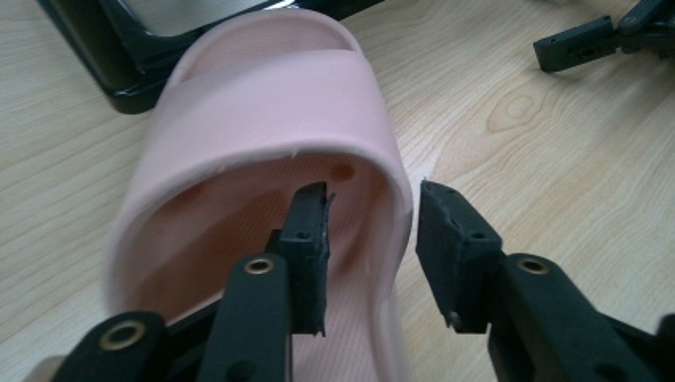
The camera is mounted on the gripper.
the point at (34, 124) distance from lens (cm): 17.1
distance camera to the point at (635, 94) (cm): 22.8
the point at (48, 282) distance from lens (cm): 13.7
range the point at (34, 124) to the point at (527, 223) (cm): 25.1
